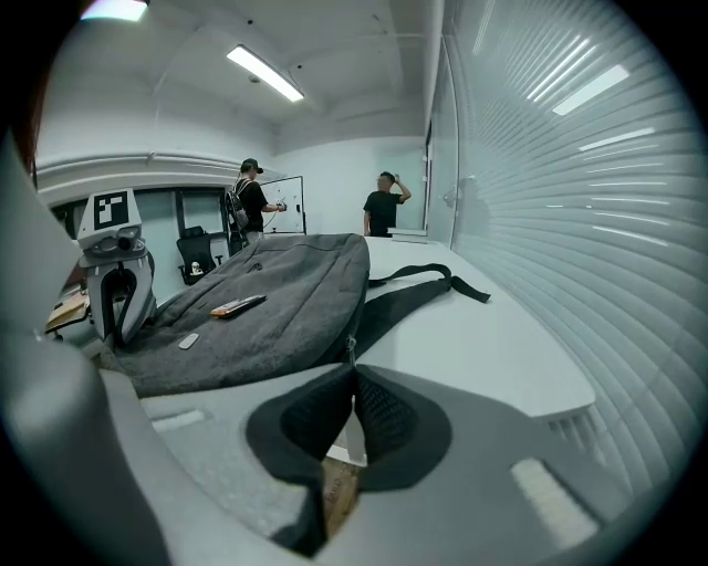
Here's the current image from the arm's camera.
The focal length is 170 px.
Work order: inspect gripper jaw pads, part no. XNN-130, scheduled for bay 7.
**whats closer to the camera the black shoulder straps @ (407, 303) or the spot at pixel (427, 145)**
The black shoulder straps @ (407, 303), by the look of it.

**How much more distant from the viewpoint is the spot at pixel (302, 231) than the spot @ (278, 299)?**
Roughly 2.56 metres farther from the camera.

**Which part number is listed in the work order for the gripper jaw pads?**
XNN-130

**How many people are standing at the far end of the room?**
Two people are standing there.

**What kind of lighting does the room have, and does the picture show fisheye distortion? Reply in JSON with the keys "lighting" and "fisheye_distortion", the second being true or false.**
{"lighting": "bright overhead ceiling lights", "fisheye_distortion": true}

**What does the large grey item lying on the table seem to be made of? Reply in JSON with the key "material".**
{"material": "fabric"}

